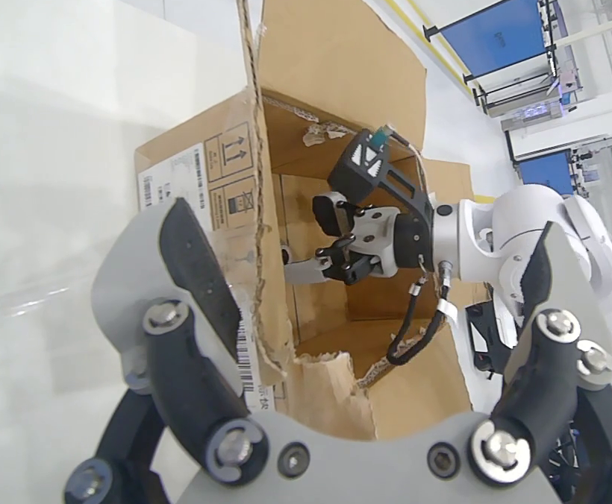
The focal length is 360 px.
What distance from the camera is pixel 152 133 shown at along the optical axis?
36.5 centimetres

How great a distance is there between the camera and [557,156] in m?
5.07

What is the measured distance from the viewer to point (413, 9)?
282.4 cm

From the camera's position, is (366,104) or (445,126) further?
(445,126)

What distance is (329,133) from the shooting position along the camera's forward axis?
0.34 meters

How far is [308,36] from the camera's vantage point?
26.5 cm

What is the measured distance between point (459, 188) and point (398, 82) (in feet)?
0.74

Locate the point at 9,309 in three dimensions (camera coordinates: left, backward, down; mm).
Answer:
(202, -275, 39)

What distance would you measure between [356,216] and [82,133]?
0.26 metres

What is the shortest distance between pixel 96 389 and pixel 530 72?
5.22 meters

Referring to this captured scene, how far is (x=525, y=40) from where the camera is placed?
3.22 m

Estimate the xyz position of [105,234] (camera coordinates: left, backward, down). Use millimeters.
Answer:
(167, -326, -16)

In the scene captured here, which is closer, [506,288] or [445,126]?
[506,288]

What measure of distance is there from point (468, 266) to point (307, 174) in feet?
0.91

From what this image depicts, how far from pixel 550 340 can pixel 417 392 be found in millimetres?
307

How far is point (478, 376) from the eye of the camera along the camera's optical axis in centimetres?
293.6

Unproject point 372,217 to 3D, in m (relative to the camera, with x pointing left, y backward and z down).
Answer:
(-0.069, -0.365, -0.036)

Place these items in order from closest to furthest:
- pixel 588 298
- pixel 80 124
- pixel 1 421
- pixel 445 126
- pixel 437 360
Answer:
pixel 588 298 → pixel 1 421 → pixel 80 124 → pixel 437 360 → pixel 445 126

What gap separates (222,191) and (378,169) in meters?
0.12

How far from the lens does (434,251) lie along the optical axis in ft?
1.03

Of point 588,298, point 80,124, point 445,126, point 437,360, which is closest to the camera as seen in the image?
point 588,298

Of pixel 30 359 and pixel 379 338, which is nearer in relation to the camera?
pixel 30 359

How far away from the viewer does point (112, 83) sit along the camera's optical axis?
34.0 cm
